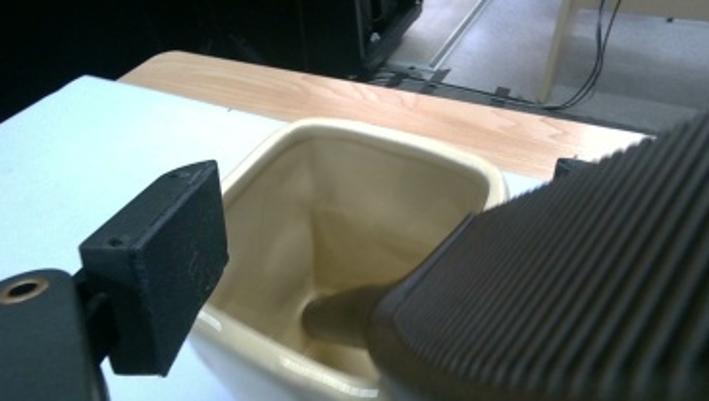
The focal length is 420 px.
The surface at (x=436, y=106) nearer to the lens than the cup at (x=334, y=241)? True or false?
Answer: false
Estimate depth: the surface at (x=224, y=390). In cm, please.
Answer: 19.8 centimetres
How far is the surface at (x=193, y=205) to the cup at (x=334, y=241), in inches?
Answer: 4.0 inches
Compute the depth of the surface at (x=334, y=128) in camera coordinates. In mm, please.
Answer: 147 millimetres
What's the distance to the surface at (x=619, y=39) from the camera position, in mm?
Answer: 1685 millimetres
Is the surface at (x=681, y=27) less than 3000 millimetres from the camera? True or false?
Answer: true
